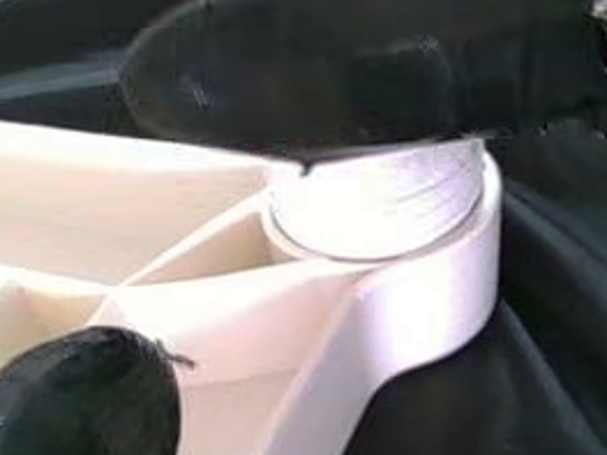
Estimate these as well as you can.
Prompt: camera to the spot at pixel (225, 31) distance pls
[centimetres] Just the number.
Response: 12.3

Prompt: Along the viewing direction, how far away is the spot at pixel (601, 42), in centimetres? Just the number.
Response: 12.2

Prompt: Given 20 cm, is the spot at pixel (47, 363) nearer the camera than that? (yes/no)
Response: Yes.

